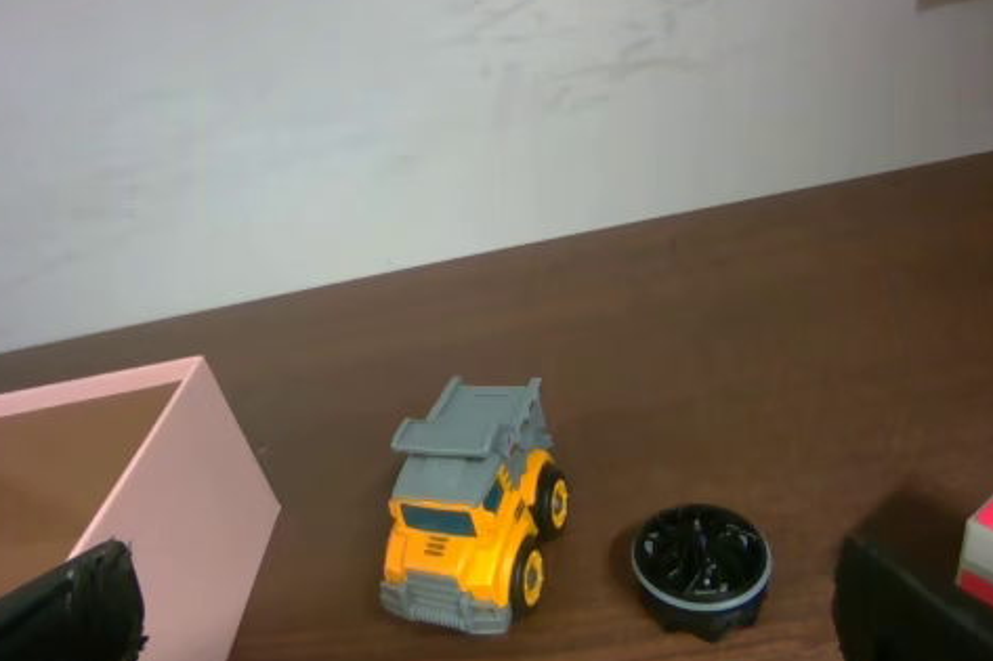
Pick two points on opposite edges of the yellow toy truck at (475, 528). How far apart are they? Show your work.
Real size ≈ 10.4 cm
Edges: (468, 632), (486, 387)
Apparent size = √((486 − 468)² + (632 − 387)²) = 246 px
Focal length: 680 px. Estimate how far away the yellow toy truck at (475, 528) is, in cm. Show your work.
Distance = focal length × real size / apparent size = 680 × 10.4 / 246 = 28.7 cm
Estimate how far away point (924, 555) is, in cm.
26.5
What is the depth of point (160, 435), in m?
0.285
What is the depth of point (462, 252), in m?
0.647
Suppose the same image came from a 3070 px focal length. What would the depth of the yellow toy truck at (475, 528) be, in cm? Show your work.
Distance = focal length × real size / apparent size = 3070 × 10.4 / 246 = 129.8 cm
